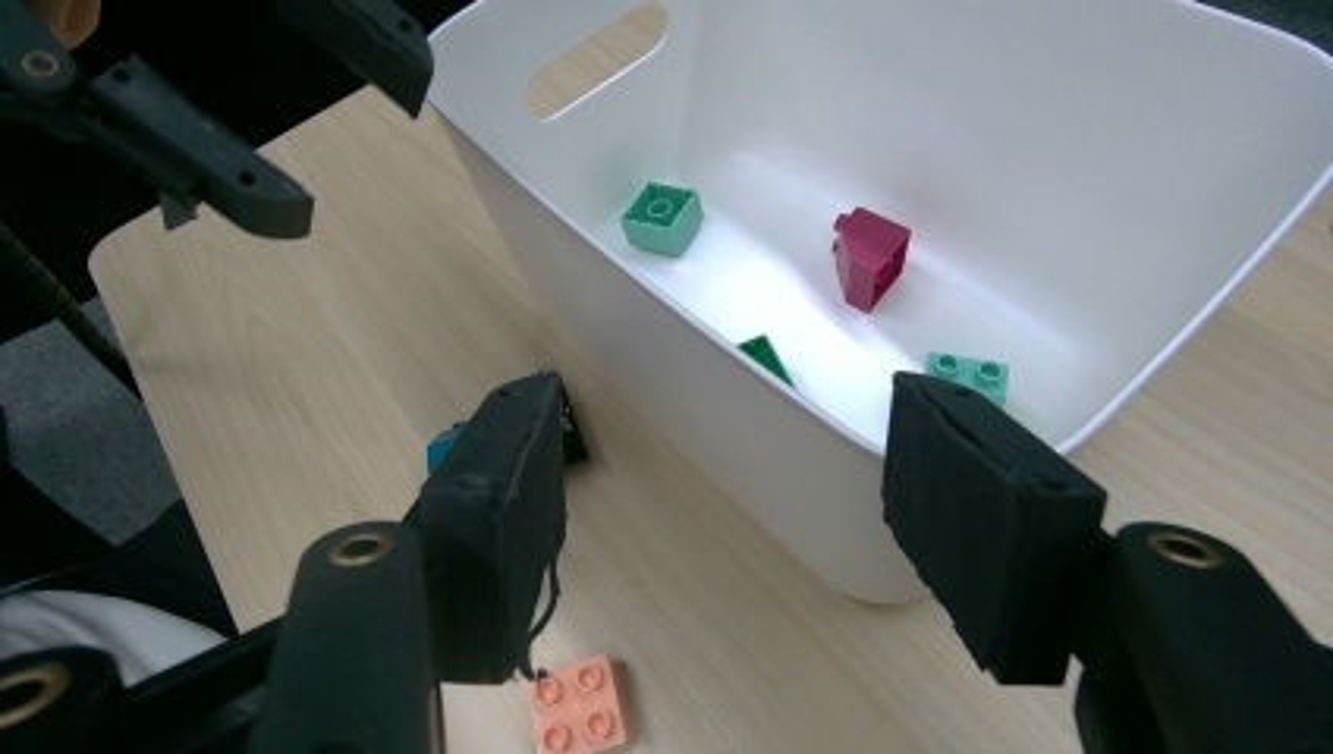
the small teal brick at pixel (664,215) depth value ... 36.2 cm
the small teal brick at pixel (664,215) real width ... 3.9 cm
